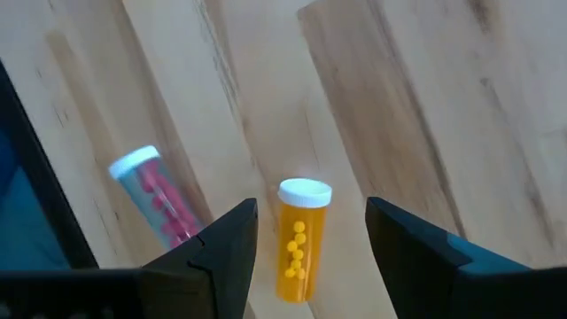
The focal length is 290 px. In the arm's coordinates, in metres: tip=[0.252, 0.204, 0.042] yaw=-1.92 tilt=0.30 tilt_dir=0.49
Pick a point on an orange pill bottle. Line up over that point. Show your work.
Orange pill bottle: pixel (300, 238)
Spot straight below the gripper: (328, 181)
Offset right in the picture ≈ -0.012 m
Offset up in the picture ≈ -0.028 m
Picture right, in the arm's axes = (cos(yaw), sin(yaw)) = (cos(-1.92), sin(-1.92)) = (-0.342, -0.940)
Picture up, in the arm's axes = (-sin(yaw), cos(yaw)) = (0.940, -0.342)
Move = offset right × picture right + offset up × picture up = -0.012 × (-0.342, -0.940) + (-0.028) × (0.940, -0.342) = (-0.022, 0.021) m
Goal = tip + move = (0.252, 0.204) + (-0.022, 0.021) = (0.230, 0.225) m
Distance to move = √((-0.022)² + 0.021²) = 0.030 m
Lined up already (within 0.02 m)? 0.030 ≥ 0.02, so no
